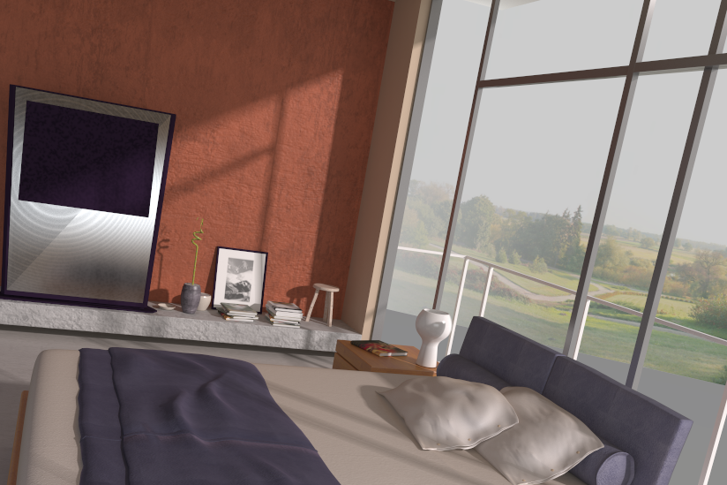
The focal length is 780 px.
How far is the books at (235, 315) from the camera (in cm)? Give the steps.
Edges: (218, 313), (257, 317)
Real size: about 33.1 cm
Size in the image = sqrt((257 - 218)^2 + (317 - 313)^2) = 39 px
Distance = focal length * real size / size in the image = 780 * 33.1 / 39 = 662.0 cm
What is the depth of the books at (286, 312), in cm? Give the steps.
Edges: (265, 307), (302, 313)
Real size: about 32.7 cm
Size in the image = sqrt((302 - 265)^2 + (313 - 307)^2) = 37 px
Distance = focal length * real size / size in the image = 780 * 32.7 / 37 = 689.4 cm
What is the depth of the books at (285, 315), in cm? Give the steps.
Edges: (268, 314), (302, 316)
Real size: about 29.7 cm
Size in the image = sqrt((302 - 268)^2 + (316 - 314)^2) = 34 px
Distance = focal length * real size / size in the image = 780 * 29.7 / 34 = 681.4 cm
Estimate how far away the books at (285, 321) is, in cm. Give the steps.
Edges: (265, 316), (299, 321)
Real size: about 30.6 cm
Size in the image = sqrt((299 - 265)^2 + (321 - 316)^2) = 34 px
Distance = focal length * real size / size in the image = 780 * 30.6 / 34 = 702.0 cm
